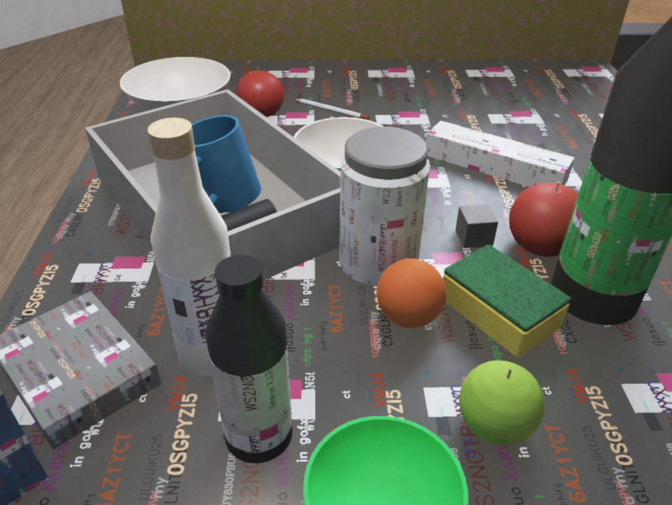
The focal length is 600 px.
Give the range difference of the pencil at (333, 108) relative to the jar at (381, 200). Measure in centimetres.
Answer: ~39.0 cm
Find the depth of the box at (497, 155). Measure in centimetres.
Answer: ~78.9 cm
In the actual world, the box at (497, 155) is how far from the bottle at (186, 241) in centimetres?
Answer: ~48.3 cm
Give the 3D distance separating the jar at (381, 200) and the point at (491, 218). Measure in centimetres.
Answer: ~17.3 cm
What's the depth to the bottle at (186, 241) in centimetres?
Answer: ~45.2 cm
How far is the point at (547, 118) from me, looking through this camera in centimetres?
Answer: ~94.5 cm
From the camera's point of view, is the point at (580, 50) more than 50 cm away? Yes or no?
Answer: yes
